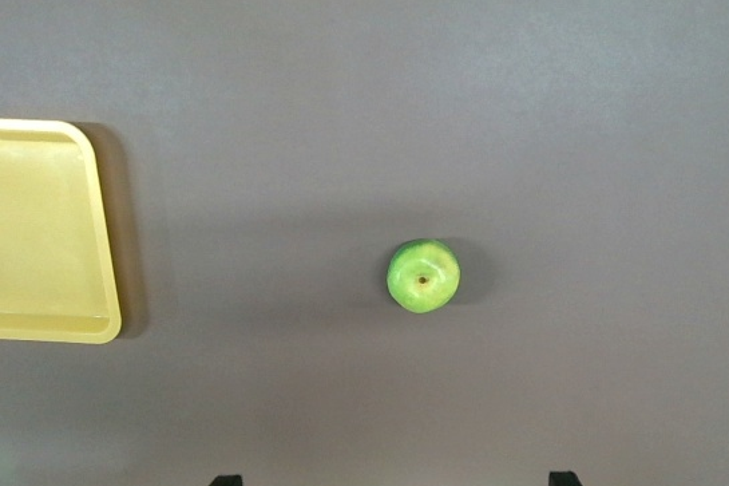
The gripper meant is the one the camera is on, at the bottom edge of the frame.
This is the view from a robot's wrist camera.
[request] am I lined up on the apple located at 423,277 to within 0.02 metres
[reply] No
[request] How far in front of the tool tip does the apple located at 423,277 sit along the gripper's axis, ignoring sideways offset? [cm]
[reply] 39.8 centimetres
